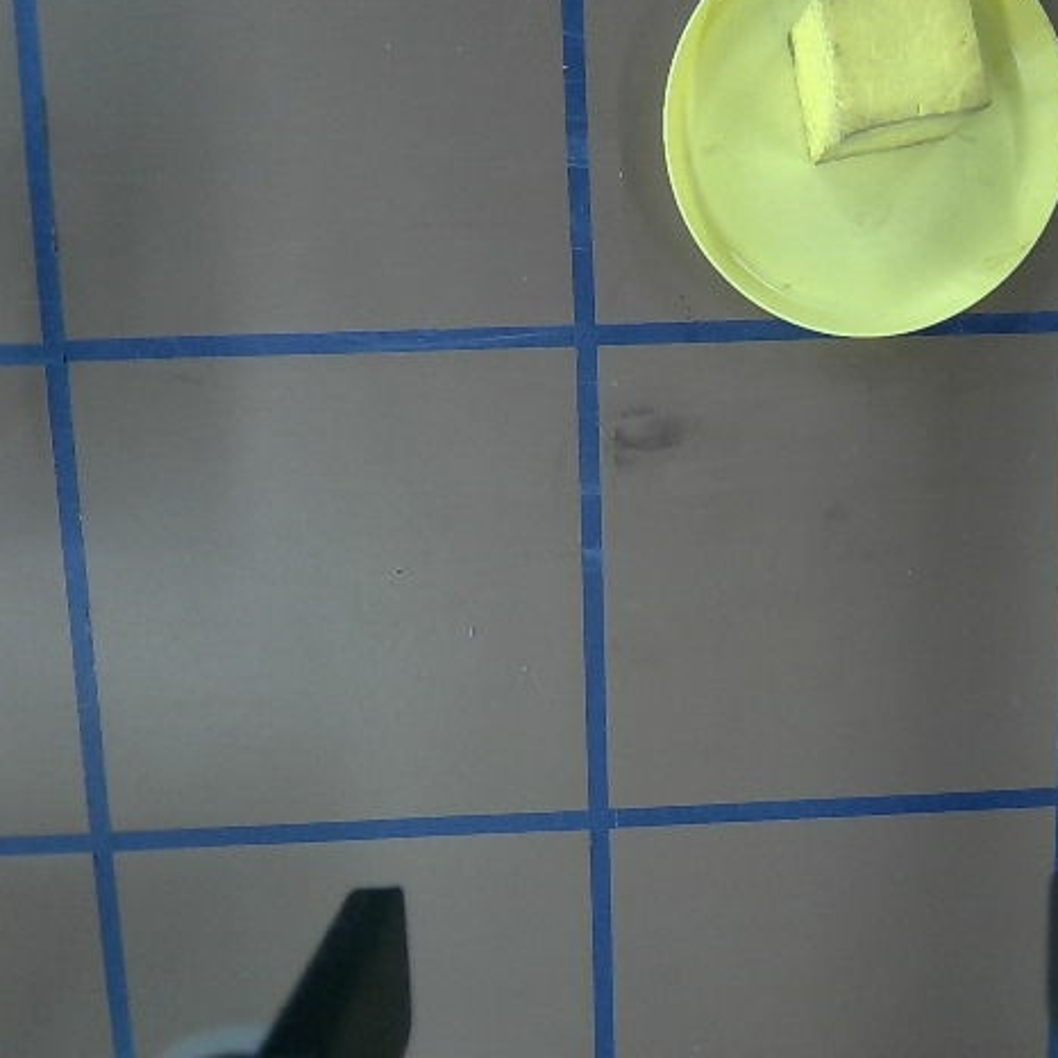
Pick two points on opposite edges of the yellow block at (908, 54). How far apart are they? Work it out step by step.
Actual span ≈ 7.9 cm
Endpoints: (795, 77), (978, 41)
Span in pixels = √((978 - 795)² + (77 - 41)²) = 187 px
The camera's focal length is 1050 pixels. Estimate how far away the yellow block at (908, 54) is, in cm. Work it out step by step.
Depth = focal length × actual span / span in pixels = 1050 × 7.9 / 187 = 44.4 cm
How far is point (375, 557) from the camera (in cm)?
50.6
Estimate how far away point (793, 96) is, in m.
0.481
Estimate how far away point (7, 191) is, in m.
0.474
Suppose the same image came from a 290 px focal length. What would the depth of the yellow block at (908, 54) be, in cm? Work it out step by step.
Depth = focal length × actual span / span in pixels = 290 × 7.9 / 187 = 12.3 cm
